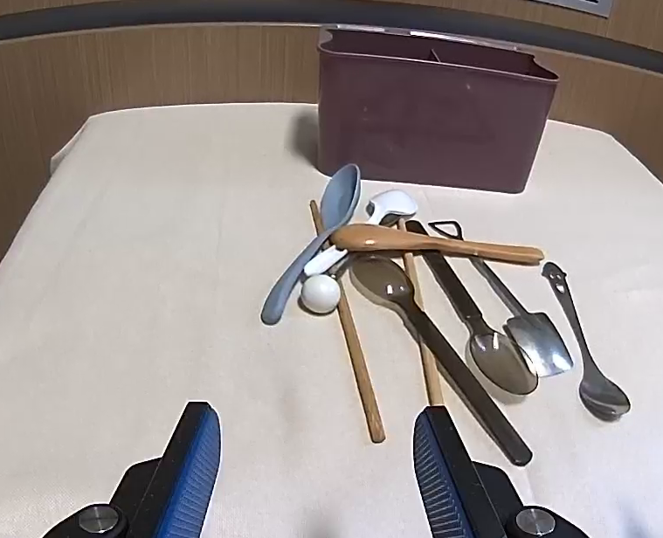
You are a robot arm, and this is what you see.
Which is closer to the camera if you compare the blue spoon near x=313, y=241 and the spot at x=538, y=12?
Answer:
The blue spoon near x=313, y=241
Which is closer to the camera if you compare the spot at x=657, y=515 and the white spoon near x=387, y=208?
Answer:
The spot at x=657, y=515
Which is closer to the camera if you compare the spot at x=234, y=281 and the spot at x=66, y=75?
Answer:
The spot at x=234, y=281
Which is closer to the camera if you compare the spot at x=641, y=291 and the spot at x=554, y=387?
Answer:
The spot at x=554, y=387
